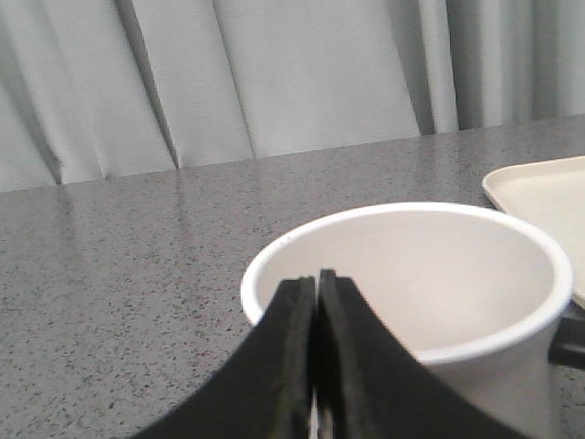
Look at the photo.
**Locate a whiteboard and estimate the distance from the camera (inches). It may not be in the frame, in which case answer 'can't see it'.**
can't see it

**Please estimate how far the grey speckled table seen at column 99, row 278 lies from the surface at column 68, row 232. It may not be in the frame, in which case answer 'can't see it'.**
4.8 in

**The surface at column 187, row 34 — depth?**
22.6 in

